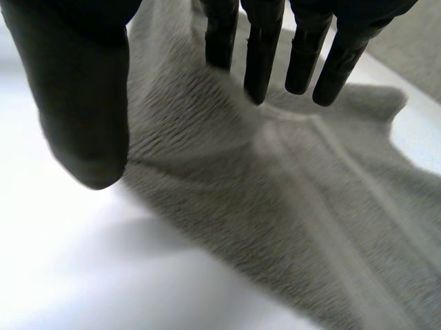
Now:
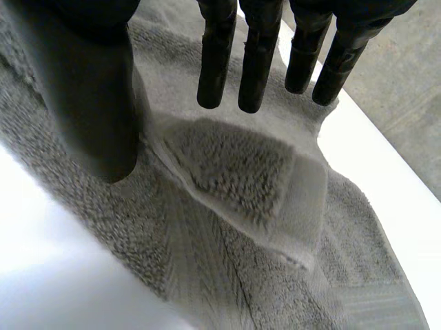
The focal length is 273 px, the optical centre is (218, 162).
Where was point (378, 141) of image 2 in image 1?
[436, 112]
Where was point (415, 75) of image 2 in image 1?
out of view
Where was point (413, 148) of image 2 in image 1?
out of view
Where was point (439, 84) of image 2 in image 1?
out of view
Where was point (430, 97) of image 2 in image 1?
out of view
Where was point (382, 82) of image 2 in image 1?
[424, 47]
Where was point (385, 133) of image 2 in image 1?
[439, 99]
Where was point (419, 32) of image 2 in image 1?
out of view
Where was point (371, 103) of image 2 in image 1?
[415, 71]
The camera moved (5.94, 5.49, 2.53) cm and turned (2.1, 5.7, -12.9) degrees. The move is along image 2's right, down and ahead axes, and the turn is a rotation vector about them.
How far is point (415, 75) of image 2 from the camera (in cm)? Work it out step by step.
Same point in image 1: out of view, so can't triangulate
Depth by eye ≈ 57.8 cm
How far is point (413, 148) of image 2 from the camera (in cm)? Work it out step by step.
Same point in image 1: out of view, so can't triangulate
Depth by eye ≈ 56.6 cm
